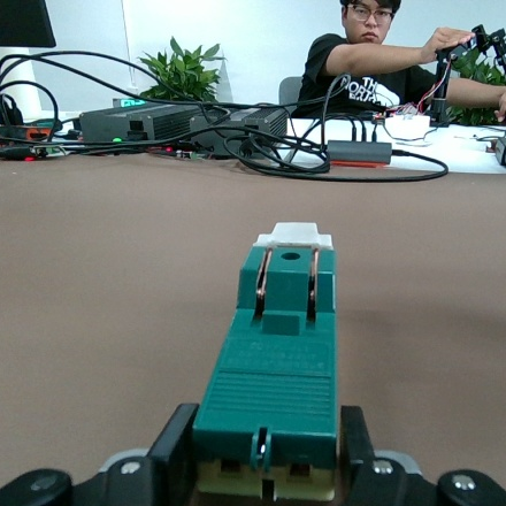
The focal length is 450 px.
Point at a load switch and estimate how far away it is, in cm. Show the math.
Pixel: (281, 369)
Opposite edges: (216, 362), (336, 362)
Span in the image = 336 - 216 = 120 px
True span ≈ 4.3 cm
Depth = focal length · true span / span in the image = 450 · 4.3 / 120 = 16.1 cm
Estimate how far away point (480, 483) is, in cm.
10.6
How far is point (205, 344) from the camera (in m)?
0.223
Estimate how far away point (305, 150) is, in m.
0.642
